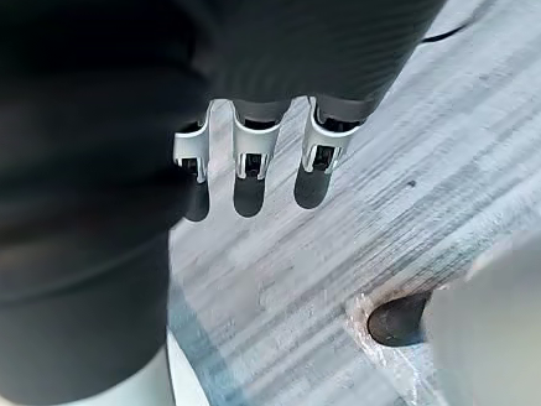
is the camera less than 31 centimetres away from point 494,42 no
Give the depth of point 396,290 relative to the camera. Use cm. Point 396,290 is at a depth of 57 centimetres.
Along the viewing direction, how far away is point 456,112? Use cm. Point 456,112 lies at roughly 62 centimetres from the camera.
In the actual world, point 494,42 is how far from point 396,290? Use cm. The Euclidean distance from point 494,42 to point 396,290 measures 40 centimetres.
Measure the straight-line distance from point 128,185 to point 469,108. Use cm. In the real scene, point 128,185 and point 469,108 are separated by 65 centimetres, point to point.
